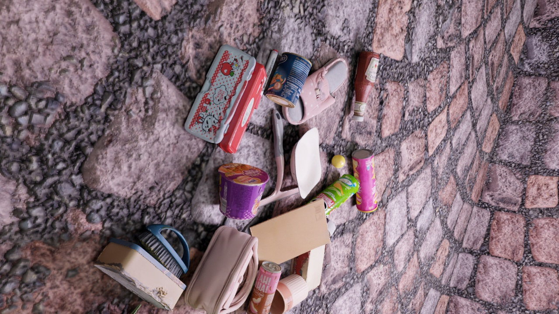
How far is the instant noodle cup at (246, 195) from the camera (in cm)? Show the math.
Opposite edges: (243, 164), (243, 220)
Actual span across the view ≈ 12.5 cm
Span in the image = 220 - 164 = 56 px
Focal length ≈ 400 px
Depth = focal length × actual span / span in the image = 400 × 12.5 / 56 = 89.3 cm
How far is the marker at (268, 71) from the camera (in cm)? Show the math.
Opposite edges: (276, 49), (254, 107)
Actual span across the view ≈ 14.3 cm
Span in the image = √((276 - 254)² + (107 - 49)²) = 62 px
Depth = focal length × actual span / span in the image = 400 × 14.3 / 62 = 92.3 cm
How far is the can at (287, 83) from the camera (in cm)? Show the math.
Opposite edges: (298, 54), (278, 104)
Actual span across the view ≈ 12.6 cm
Span in the image = √((298 - 278)² + (104 - 54)²) = 54 px
Depth = focal length × actual span / span in the image = 400 × 12.6 / 54 = 93.3 cm
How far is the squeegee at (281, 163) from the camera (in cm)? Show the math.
Opposite edges: (275, 108), (261, 206)
Actual span across the view ≈ 24.8 cm
Span in the image = √((275 - 261)² + (206 - 108)²) = 99 px
Depth = focal length × actual span / span in the image = 400 × 24.8 / 99 = 100.2 cm
